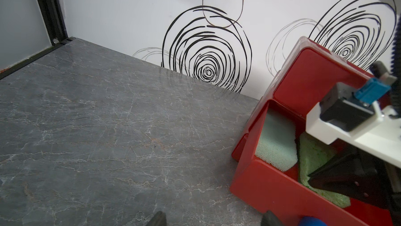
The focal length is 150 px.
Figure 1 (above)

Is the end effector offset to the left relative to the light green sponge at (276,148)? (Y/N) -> Y
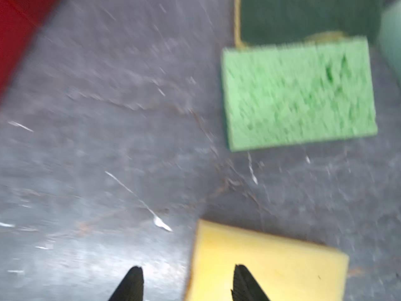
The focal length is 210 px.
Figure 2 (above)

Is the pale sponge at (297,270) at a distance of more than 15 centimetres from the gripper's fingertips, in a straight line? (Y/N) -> N
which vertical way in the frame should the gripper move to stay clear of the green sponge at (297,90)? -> Down
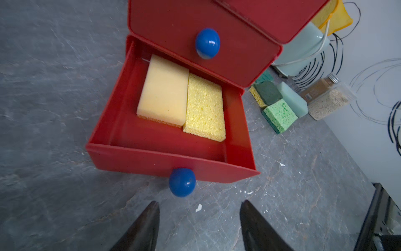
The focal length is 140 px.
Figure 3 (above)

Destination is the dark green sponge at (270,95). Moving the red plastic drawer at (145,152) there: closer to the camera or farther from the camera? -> Farther
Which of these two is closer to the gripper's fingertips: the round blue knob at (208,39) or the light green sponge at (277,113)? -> The round blue knob
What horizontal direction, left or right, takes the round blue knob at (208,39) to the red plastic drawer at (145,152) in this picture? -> Left
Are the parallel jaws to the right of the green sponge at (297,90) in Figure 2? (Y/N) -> N
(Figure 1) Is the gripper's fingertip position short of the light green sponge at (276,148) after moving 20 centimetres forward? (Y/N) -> N
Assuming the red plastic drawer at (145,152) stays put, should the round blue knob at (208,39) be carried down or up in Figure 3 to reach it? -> Down
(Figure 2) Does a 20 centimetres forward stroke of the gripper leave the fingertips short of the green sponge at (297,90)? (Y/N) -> N
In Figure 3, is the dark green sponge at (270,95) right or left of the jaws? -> Right
